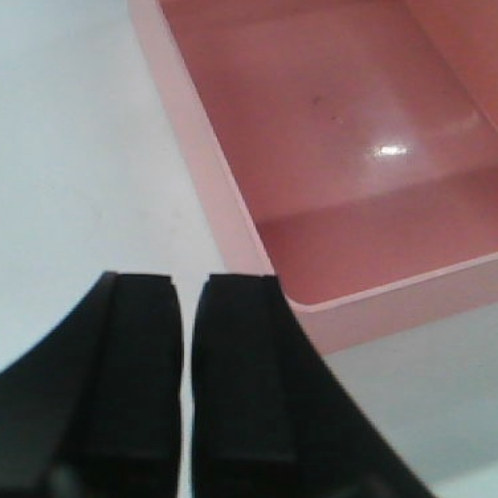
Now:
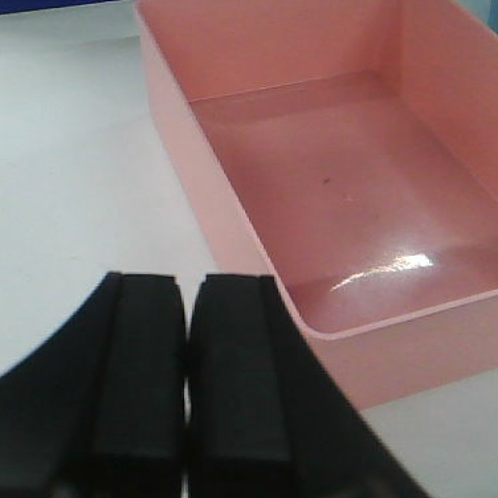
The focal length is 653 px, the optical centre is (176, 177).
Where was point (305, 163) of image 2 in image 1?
[294, 78]
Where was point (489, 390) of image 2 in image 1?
[464, 333]
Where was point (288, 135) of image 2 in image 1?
[278, 44]
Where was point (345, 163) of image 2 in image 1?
[337, 78]
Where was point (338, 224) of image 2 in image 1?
[325, 150]
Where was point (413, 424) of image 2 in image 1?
[386, 368]
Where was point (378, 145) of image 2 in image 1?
[374, 56]
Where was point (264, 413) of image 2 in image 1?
on the gripper
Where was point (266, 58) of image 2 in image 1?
out of view
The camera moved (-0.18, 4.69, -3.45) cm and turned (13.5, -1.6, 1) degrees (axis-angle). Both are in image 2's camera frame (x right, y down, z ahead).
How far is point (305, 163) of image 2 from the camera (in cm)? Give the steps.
Match in image 1: (294, 78)
Lens distortion: small
Corrected for the turn = (294, 78) rotated by (-13.5, 1.6, -1) degrees = (312, 230)
Parallax in y = 230 − 163 = 67 px
Pixels from centre = 230 − 177 = 53 px
Depth = (focal length × move down − pixels from centre × move ahead) / parallax = (653 × 4.69 − 53 × (-3.45)) / 67 = (3062.57 − (-182.85)) / 67 = 3245.42 / 67 = 48.4 cm
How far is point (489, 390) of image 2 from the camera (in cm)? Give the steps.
Match in image 1: (464, 333)
Lens distortion: small
Corrected for the turn = (464, 333) rotated by (-13.5, 1.6, -1) degrees = (518, 506)
Parallax in y = 506 − 390 = 116 px
Pixels from centre = 506 − 177 = 329 px
Depth = (focal length × move down − pixels from centre × move ahead) / parallax = (653 × 4.69 − 329 × (-3.45)) / 116 = (3062.57 − (-1135.05)) / 116 = 4197.62 / 116 = 36.2 cm
